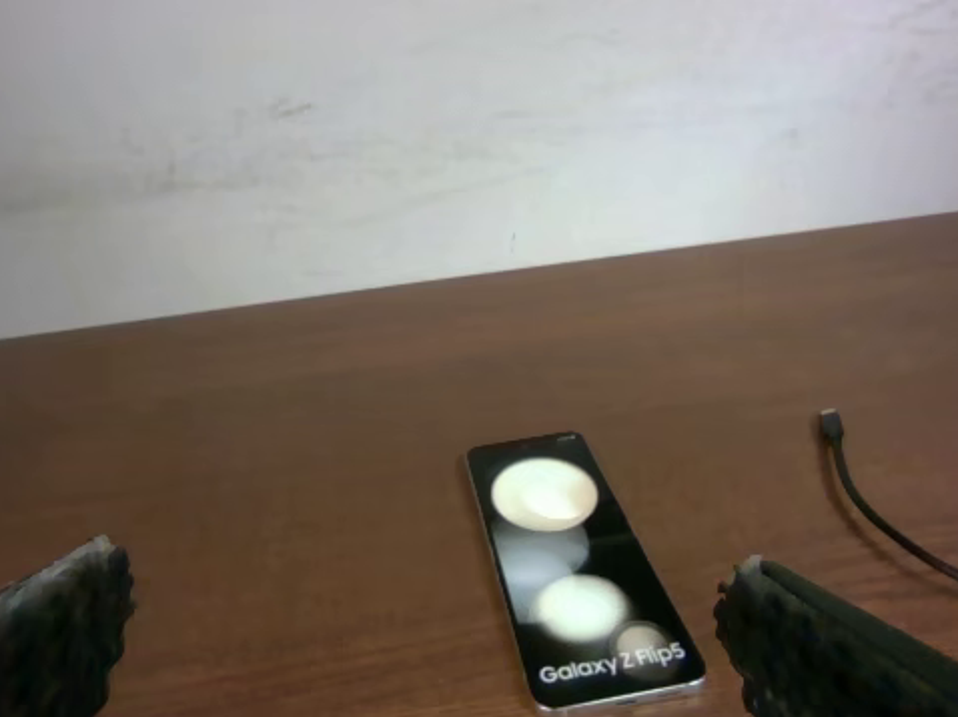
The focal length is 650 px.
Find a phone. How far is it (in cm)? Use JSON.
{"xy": [606, 647], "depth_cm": 26.7}
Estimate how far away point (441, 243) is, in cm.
61.2
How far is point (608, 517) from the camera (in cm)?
33.0
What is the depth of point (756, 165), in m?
0.605
